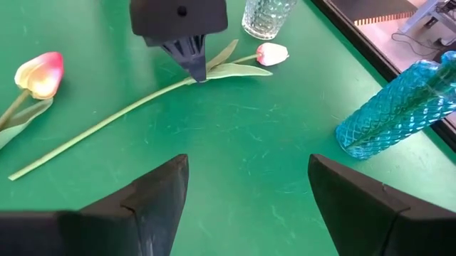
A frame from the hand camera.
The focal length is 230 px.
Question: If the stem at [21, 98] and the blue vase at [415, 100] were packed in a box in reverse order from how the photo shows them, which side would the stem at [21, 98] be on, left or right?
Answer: right

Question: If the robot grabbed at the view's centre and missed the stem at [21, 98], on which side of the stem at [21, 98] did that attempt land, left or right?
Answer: right

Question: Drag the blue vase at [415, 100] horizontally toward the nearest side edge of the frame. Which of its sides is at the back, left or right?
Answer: left

